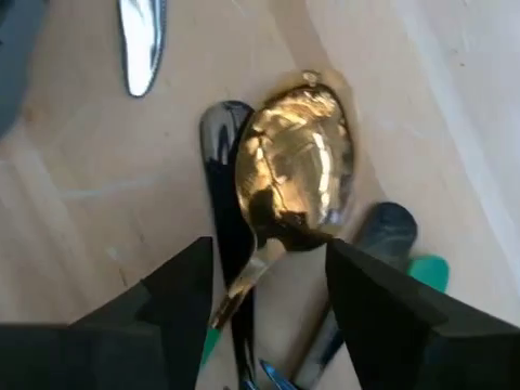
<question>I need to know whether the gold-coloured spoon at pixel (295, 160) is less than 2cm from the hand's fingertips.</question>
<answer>No</answer>
